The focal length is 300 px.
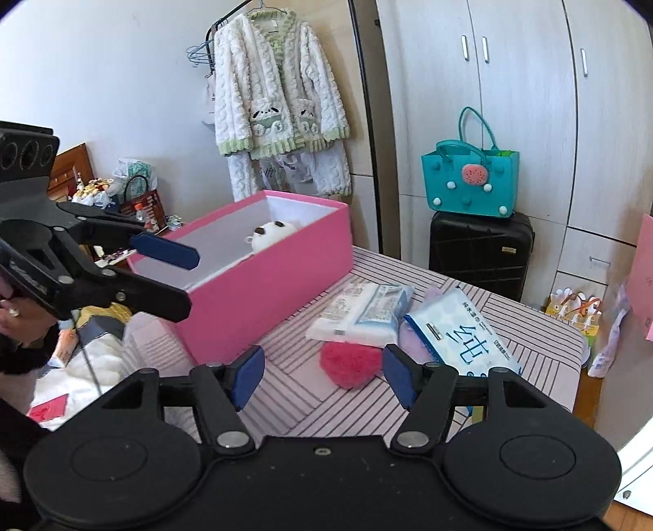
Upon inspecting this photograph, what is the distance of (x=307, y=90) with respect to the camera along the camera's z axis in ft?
3.583

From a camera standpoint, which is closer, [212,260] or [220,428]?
[220,428]

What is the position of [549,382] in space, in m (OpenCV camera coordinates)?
(0.246, 0.107, 0.249)

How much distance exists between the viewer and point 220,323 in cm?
33.2

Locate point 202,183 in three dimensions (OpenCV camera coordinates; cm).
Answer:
(-67.4, -56.7, 156.2)

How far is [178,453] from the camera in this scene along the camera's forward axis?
0.048m

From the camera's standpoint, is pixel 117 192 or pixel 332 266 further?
pixel 117 192

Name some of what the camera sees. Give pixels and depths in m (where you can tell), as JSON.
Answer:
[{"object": "panda plush", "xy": [273, 234]}, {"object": "pink box", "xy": [265, 281], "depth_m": 0.362}, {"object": "fluffy pink heart", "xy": [348, 363], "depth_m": 0.288}, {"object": "fluffy jacket", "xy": [278, 90], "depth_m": 0.996}, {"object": "white tissue pack", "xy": [363, 315], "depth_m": 0.329}, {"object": "blue tissue pack", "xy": [460, 338], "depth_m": 0.284}]

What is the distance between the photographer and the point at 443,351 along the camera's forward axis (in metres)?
0.276

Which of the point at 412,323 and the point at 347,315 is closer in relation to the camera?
the point at 412,323

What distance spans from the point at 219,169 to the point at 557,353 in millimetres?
1755

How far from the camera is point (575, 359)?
0.261m

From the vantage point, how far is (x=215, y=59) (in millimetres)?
872

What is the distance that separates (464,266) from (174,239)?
0.861 meters

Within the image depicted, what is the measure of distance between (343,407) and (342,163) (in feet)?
4.217

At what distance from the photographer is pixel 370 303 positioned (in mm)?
357

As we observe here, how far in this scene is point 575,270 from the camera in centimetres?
85.8

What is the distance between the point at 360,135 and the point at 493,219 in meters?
0.732
